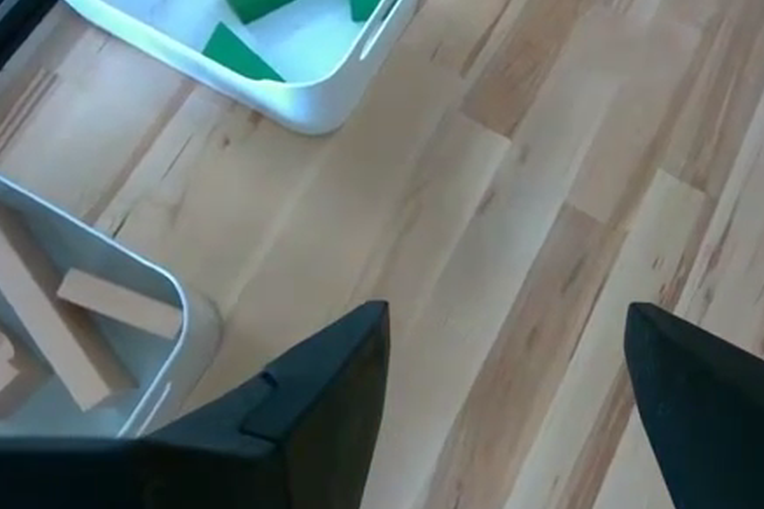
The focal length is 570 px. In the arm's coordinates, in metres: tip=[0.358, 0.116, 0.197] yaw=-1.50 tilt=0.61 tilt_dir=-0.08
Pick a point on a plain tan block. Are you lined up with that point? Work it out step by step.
Plain tan block: pixel (74, 348)
Spot straight below the gripper: (444, 365)
Gap right in the image ≈ -0.174 m
Gap up in the image ≈ 0.005 m
Image right, in the arm's axes = (cos(yaw), sin(yaw)) = (cos(-1.50), sin(-1.50)) = (0.071, -0.997)
Image up, in the arm's axes = (-sin(yaw), cos(yaw)) = (0.997, 0.071)
Move = gap right × image right + gap up × image up = -0.174 × (0.071, -0.997) + 0.005 × (0.997, 0.071) = (-0.007, 0.174) m
New position = tip + move = (0.358, 0.116) + (-0.007, 0.174) = (0.351, 0.290) m
Distance to move = √((-0.007)² + 0.174²) = 0.174 m
Lined up (within 0.02 m)? 0.174 ≥ 0.02, so no
